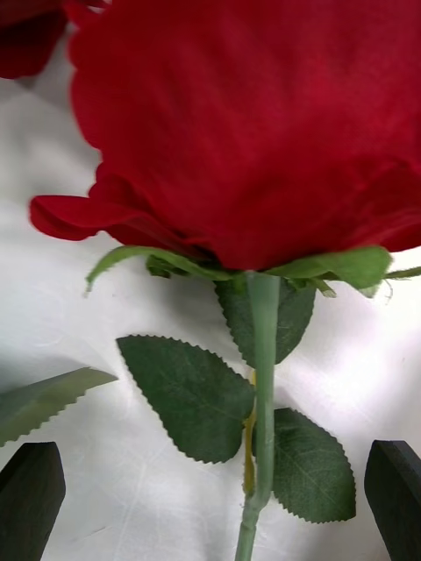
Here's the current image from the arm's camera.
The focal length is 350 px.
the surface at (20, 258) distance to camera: 11 cm
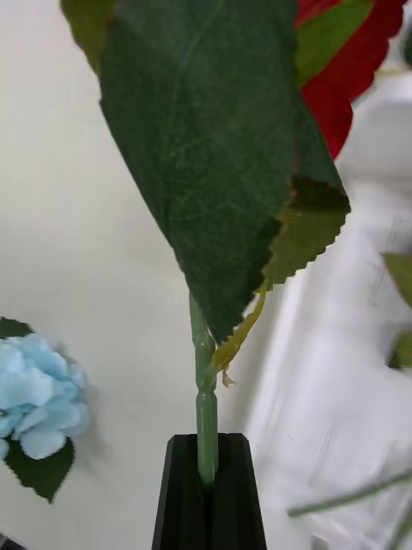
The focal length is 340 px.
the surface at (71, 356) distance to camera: 40 cm
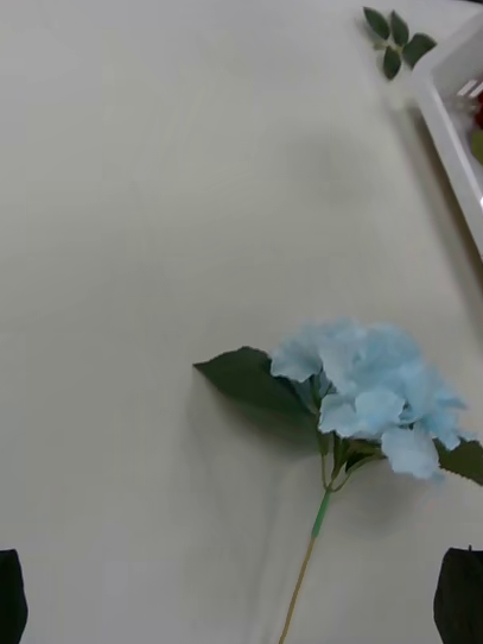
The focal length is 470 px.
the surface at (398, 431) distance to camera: 25 cm
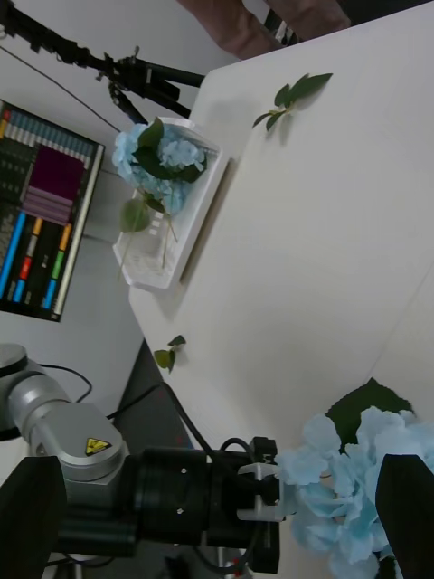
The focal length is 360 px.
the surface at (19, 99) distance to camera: 198 cm
